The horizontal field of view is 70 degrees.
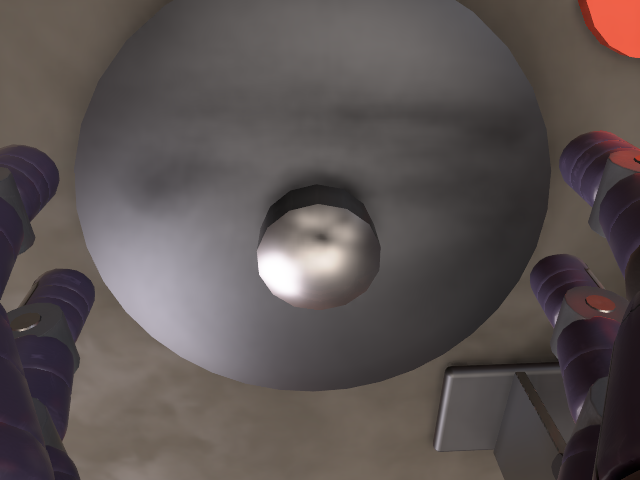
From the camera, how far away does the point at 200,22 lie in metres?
0.154

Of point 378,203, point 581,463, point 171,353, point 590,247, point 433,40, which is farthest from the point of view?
point 171,353

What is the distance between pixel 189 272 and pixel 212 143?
0.060 m

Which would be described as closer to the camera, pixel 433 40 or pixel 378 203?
pixel 433 40

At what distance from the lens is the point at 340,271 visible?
171 millimetres

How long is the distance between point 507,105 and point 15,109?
19.0 centimetres

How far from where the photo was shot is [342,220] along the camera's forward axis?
164 millimetres

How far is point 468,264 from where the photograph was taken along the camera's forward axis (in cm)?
20.2

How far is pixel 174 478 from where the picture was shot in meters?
0.299

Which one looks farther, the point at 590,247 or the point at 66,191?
the point at 590,247

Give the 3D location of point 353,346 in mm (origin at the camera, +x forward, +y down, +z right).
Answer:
(223, 52, 16)

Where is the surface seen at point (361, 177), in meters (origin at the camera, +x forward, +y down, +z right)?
(0.178, -0.024, 0.016)

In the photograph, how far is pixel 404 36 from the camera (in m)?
0.156

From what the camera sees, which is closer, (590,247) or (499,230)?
(499,230)

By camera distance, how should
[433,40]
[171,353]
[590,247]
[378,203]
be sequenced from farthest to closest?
[171,353], [590,247], [378,203], [433,40]

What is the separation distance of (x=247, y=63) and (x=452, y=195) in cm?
9.4

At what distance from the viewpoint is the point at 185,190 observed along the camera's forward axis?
17.9 centimetres

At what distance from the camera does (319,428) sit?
0.919 feet

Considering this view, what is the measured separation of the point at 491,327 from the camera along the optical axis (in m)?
0.245

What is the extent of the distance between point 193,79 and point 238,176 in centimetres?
3.8

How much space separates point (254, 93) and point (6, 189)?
8.4cm

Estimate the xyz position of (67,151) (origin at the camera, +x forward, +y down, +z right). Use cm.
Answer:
(18.9, -3.7, -10.4)

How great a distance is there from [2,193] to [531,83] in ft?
0.603
